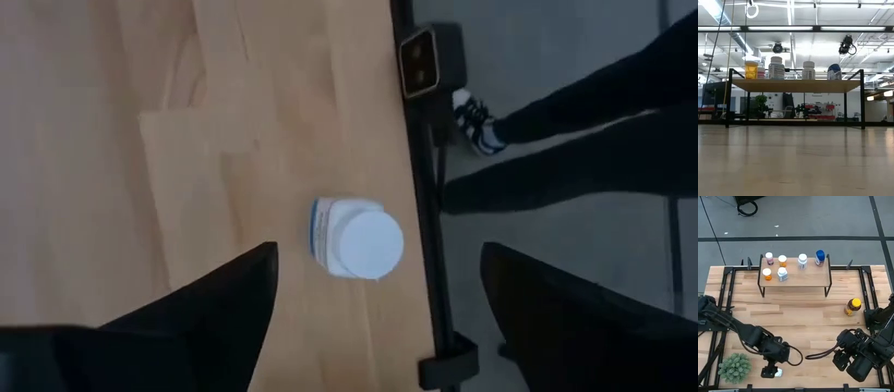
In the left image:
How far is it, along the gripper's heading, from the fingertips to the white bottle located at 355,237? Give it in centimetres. Around 8.3 centimetres to go.
